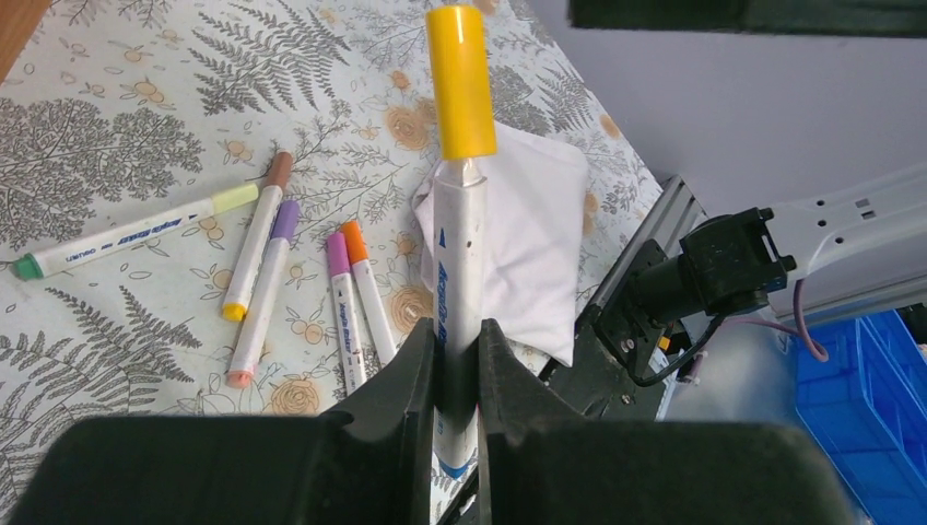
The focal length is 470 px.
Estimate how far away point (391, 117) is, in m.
0.411
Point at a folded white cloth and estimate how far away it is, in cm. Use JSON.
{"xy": [536, 241], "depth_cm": 42.0}
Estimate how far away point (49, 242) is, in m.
0.231
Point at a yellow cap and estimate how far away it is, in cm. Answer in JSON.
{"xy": [461, 82], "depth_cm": 9.7}
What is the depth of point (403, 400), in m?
0.083
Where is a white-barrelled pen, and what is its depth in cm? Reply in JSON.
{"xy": [457, 273], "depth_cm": 11.2}
